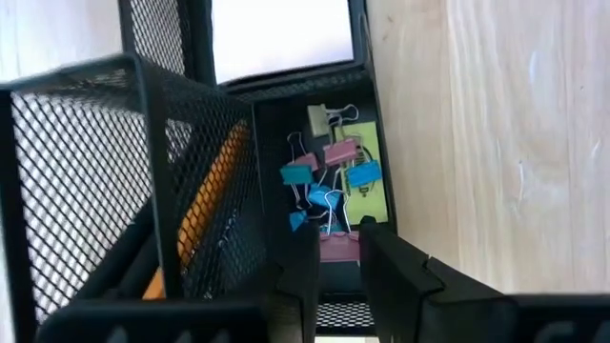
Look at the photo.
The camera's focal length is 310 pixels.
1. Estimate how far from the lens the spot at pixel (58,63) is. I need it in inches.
It's about 8.4 in away.
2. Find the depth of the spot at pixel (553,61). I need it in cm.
Around 13.6 cm.
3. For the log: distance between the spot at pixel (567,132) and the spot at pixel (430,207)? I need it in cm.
They're about 6.7 cm apart.
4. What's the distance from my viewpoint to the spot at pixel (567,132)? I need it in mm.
It's 136 mm away.
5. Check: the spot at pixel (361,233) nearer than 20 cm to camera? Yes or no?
Yes
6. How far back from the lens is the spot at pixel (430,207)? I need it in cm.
The depth is 15.4 cm.
